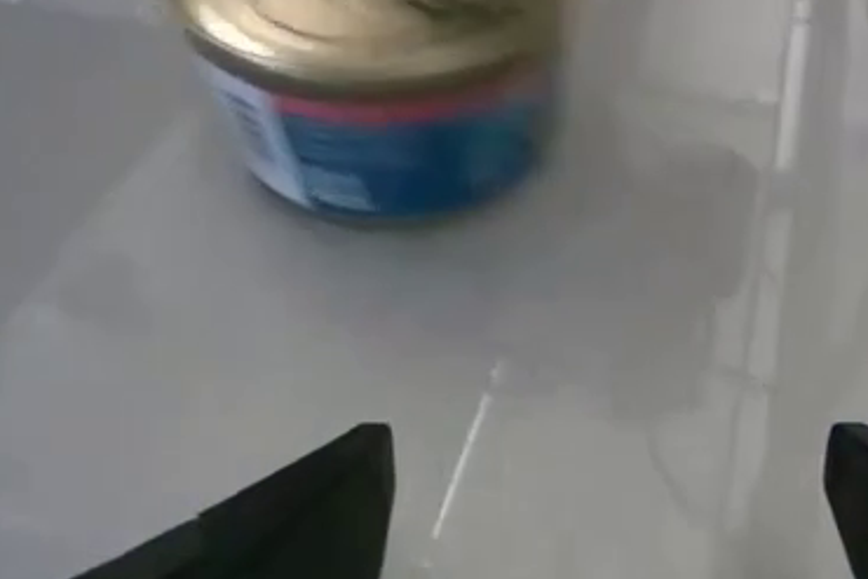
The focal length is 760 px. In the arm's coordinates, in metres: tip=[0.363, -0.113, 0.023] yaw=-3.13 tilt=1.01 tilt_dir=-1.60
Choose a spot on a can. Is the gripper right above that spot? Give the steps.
Can: pixel (374, 1)
Going straight down, the gripper lands at: (589, 540)
Offset right in the picture ≈ -0.045 m
Offset up in the picture ≈ 0.091 m
Picture right, in the arm's axes = (cos(yaw), sin(yaw)) = (cos(-3.13), sin(-3.13)) = (-1.000, -0.012)
Picture up, in the arm's axes = (-sin(yaw), cos(yaw)) = (0.012, -1.000)
Move = offset right · picture right + offset up · picture up = -0.045 · (-1.000, -0.012) + 0.091 · (0.012, -1.000) = (0.046, -0.090) m
Goal = tip + move = (0.363, -0.113) + (0.046, -0.090) = (0.409, -0.203) m
Distance to move = √(0.046² + (-0.090)²) = 0.101 m
Lined up (within 0.02 m)? 0.101 ≥ 0.02, so no
